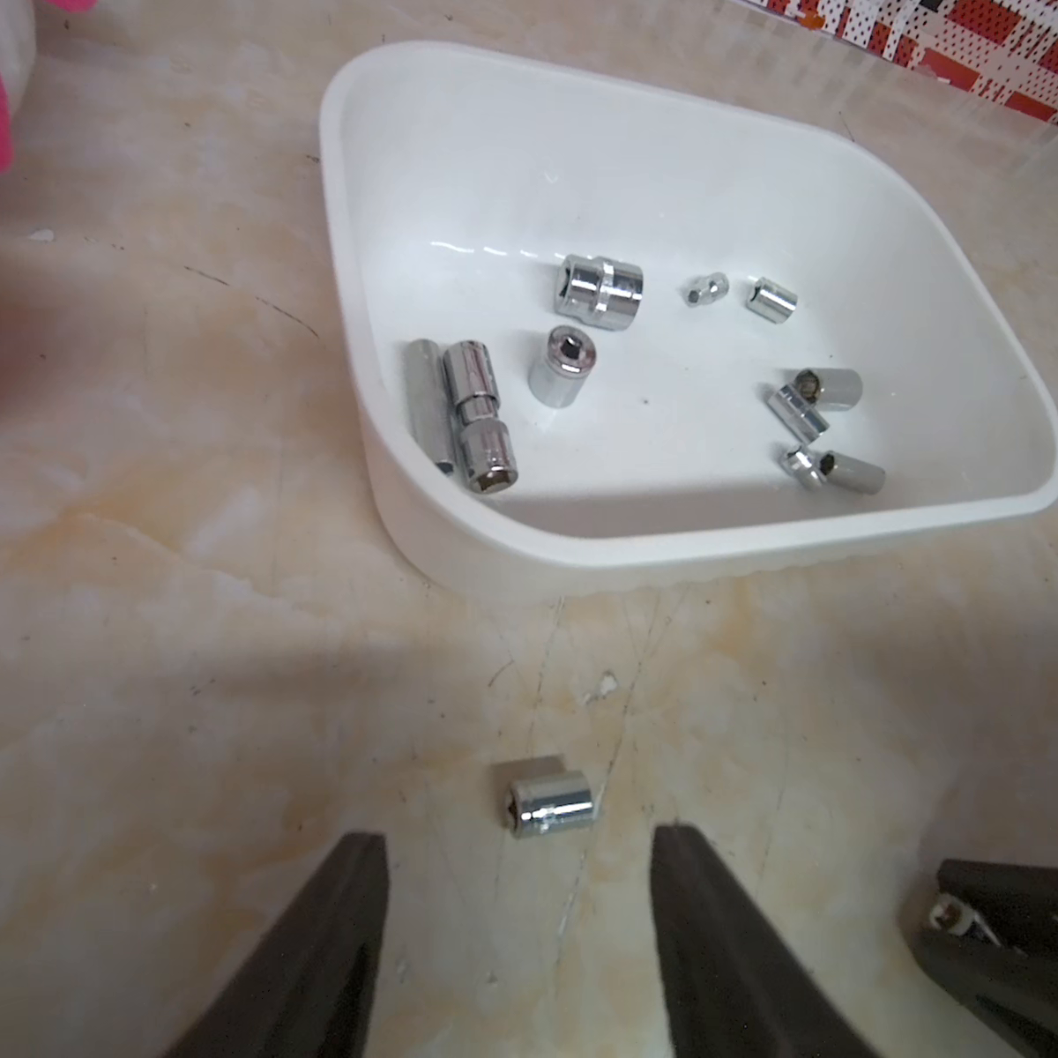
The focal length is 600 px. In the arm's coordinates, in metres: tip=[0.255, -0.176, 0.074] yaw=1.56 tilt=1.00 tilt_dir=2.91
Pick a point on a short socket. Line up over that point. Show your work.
Short socket: pixel (549, 804)
Where the gripper would land: (432, 860)
Offset right in the picture ≈ 0.028 m
Offset up in the picture ≈ 0.012 m
Picture right, in the arm's axes = (cos(yaw), sin(yaw)) = (cos(1.56), sin(1.56)) = (0.011, 1.000)
Picture up, in the arm's axes = (-sin(yaw), cos(yaw)) = (-1.000, 0.011)
Move = offset right · picture right + offset up · picture up = 0.028 · (0.011, 1.000) + 0.012 · (-1.000, 0.011) = (-0.012, 0.028) m
New position = tip + move = (0.255, -0.176) + (-0.012, 0.028) = (0.243, -0.148) m
Length of the move = √((-0.012)² + 0.028²) = 0.030 m
Lined up already (within 0.02 m)? 0.030 ≥ 0.02, so no
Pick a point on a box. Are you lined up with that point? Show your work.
Box: pixel (624, 548)
Where the gripper would land: (432, 860)
Offset right in the picture ≈ 0.024 m
Offset up in the picture ≈ 0.055 m
Picture right, in the arm's axes = (cos(yaw), sin(yaw)) = (cos(1.56), sin(1.56)) = (0.011, 1.000)
Picture up, in the arm's axes = (-sin(yaw), cos(yaw)) = (-1.000, 0.011)
Move = offset right · picture right + offset up · picture up = 0.024 · (0.011, 1.000) + 0.055 · (-1.000, 0.011) = (-0.055, 0.025) m
New position = tip + move = (0.255, -0.176) + (-0.055, 0.025) = (0.200, -0.151) m
Length of the move = √((-0.055)² + 0.025²) = 0.060 m
Lined up (within 0.02 m)? 0.060 ≥ 0.02, so no
